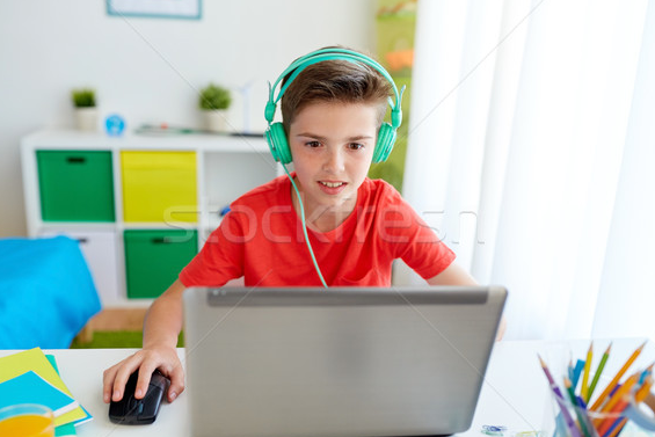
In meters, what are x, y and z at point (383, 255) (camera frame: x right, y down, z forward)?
(0.11, 0.08, 1.16)

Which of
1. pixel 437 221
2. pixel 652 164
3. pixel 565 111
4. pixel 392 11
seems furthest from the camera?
pixel 392 11

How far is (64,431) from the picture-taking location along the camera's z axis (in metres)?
0.69

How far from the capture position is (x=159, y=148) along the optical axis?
2.39m

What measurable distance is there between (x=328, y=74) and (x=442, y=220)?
3.82 feet

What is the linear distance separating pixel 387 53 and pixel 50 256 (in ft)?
5.35

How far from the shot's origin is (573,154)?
1366mm

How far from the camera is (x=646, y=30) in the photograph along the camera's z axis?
1.12m

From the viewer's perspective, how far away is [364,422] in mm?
663

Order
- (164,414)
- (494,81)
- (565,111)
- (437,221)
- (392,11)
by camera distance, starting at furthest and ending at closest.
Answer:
1. (392,11)
2. (437,221)
3. (494,81)
4. (565,111)
5. (164,414)

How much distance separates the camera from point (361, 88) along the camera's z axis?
3.22ft

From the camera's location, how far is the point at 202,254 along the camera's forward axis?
3.56ft

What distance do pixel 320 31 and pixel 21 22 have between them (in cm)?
136

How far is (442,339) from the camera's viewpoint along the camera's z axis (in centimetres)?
61

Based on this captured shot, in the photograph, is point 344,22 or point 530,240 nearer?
point 530,240

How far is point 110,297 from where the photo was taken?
100 inches

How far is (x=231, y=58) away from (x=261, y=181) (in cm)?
60

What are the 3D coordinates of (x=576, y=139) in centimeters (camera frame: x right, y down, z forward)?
(60, -19, 135)

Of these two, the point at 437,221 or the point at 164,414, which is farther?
the point at 437,221

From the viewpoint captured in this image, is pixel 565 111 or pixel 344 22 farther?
pixel 344 22

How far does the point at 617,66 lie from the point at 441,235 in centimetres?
92

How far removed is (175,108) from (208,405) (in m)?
2.28

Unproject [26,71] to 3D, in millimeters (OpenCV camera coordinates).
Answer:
(-1391, -679, 2586)
